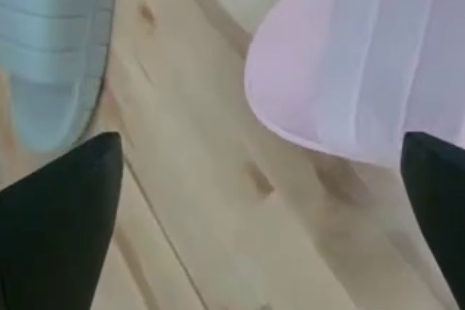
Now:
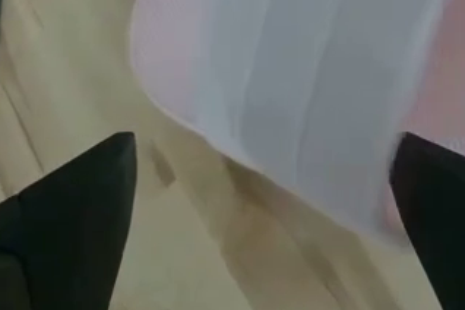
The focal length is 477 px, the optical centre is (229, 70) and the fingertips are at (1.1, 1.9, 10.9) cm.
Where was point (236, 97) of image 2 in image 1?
[345, 108]
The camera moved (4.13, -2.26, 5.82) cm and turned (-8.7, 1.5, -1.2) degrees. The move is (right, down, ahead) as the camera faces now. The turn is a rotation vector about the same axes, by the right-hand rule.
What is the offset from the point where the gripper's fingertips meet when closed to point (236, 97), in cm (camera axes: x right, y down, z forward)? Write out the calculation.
Same point in image 1: (345, 108)
Lens distortion: small
Corrected for the turn = (345, 108) rotated by (8.7, -1.5, 1.2) degrees = (332, 38)
Shift in x = 332 - 236 = 96 px
Pixels from centre = 332 - 229 = 103 px
Depth = (focal length * move right - pixels from centre * move ahead) / shift = (477 * 4.13 - 103 * 5.82) / 96 = (1970.01 - 599.46) / 96 = 1370.55 / 96 = 14.3 cm
Right of the camera = (x - centre x) * depth / focal length = (236 - 229) * 14.3 / 477 = 0.2 cm
Down from the camera = (y - centre y) * depth / focal length = (97 - 70) * 14.3 / 477 = 0.8 cm
Offset = (right, down, depth) - fingertips = (0.2, 0.8, 14.3) - (1.1, 1.9, 10.9) = (-0.9, -1.1, 3.4) cm
Between the fingers? no
